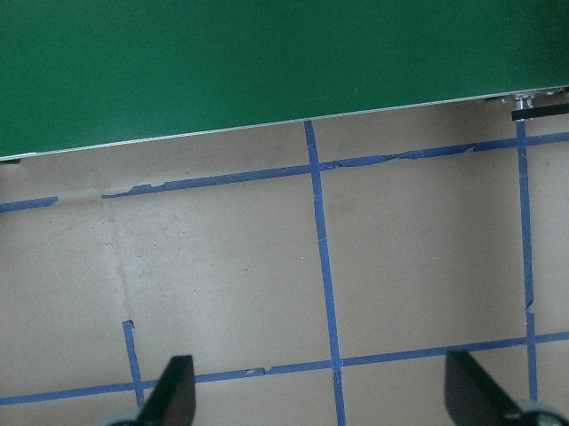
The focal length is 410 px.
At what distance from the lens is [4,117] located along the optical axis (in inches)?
15.36

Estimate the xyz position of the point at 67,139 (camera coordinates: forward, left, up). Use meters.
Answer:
(0.394, 0.212, 0.070)

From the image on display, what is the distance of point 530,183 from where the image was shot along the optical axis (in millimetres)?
477

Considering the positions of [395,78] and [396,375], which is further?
[396,375]

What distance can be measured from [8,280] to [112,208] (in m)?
0.156

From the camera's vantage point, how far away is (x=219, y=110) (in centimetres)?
39.4

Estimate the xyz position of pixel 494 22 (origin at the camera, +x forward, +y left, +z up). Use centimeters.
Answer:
(39.0, -19.7, 18.1)

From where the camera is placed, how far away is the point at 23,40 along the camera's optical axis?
1.256ft

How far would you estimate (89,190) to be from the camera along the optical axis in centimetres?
47.8

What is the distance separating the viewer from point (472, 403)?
12.4 cm

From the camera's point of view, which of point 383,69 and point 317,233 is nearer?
point 383,69

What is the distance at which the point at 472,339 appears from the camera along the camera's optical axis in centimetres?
50.0

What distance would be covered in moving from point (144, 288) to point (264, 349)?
0.162 metres

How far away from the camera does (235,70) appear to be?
39.0 centimetres

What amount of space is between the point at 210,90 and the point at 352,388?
38.5 cm

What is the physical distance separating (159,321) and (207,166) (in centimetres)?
19.7

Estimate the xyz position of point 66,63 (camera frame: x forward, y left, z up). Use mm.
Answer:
(386, 209, 141)

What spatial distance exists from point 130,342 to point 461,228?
421 millimetres

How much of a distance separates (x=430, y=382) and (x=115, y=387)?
1.280 feet

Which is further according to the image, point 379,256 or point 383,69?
point 379,256

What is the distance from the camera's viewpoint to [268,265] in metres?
0.489
